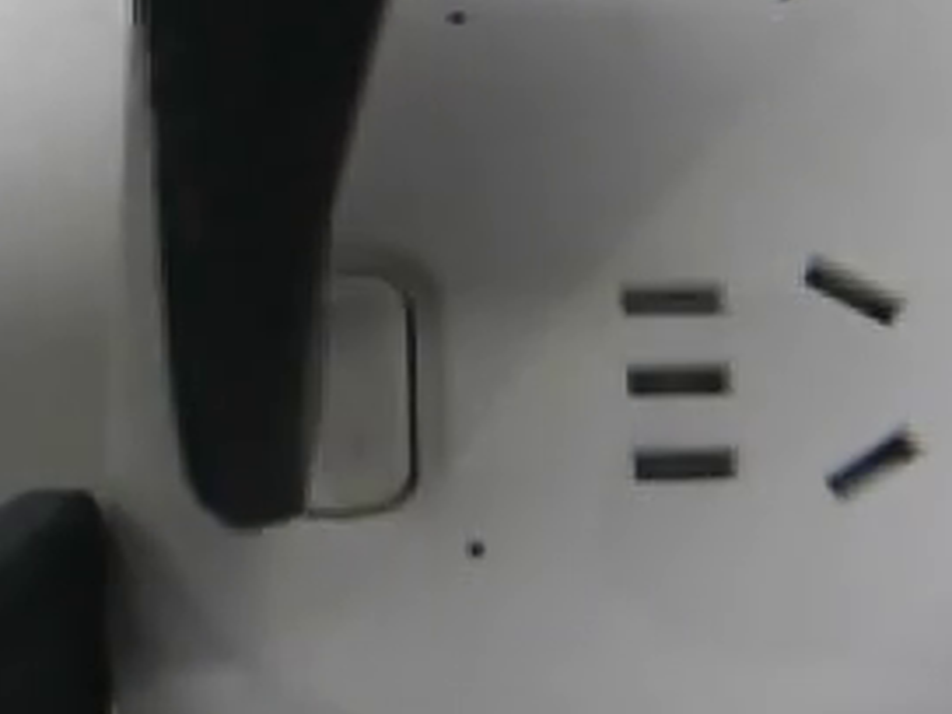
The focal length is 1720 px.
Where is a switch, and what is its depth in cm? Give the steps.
Position in the image: (362, 390)
Edges: (361, 516), (379, 279)
Size in the image = sqrt((379 - 361)^2 + (516 - 279)^2) = 238 px
Real size ≈ 1.8 cm
Depth = focal length * real size / size in the image = 1720 * 1.8 / 238 = 13.0 cm
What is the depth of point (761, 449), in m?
0.125
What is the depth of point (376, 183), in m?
0.130
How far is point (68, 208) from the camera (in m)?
0.157
